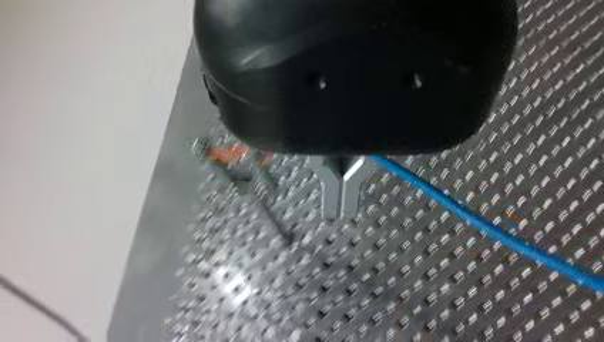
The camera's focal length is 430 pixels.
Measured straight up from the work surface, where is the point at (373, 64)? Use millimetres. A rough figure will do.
Approx. 292 mm
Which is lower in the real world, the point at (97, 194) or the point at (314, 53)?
The point at (97, 194)
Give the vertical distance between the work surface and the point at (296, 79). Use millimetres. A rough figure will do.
Approx. 291 mm
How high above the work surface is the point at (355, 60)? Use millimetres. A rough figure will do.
Approx. 293 mm
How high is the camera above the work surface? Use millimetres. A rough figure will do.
Approx. 353 mm
